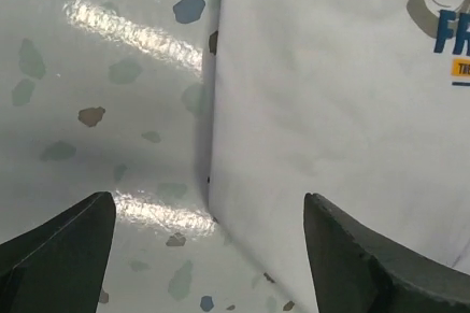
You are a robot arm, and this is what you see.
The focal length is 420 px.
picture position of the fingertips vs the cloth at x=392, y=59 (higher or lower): lower
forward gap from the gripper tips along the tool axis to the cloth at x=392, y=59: 4.6in
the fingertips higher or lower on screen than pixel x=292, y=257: higher
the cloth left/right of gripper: right
